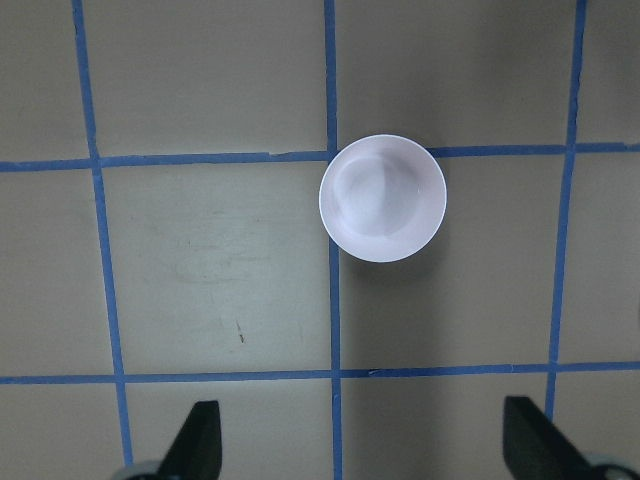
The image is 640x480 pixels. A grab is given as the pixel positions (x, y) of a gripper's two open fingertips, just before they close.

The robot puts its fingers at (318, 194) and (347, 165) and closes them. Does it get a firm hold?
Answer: No

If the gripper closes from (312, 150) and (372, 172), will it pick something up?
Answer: Yes

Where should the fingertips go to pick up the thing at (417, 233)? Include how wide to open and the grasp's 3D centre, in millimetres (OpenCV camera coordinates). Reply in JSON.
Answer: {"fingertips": [[398, 181], [410, 122]], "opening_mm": 57, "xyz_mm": [79, -87, 450]}

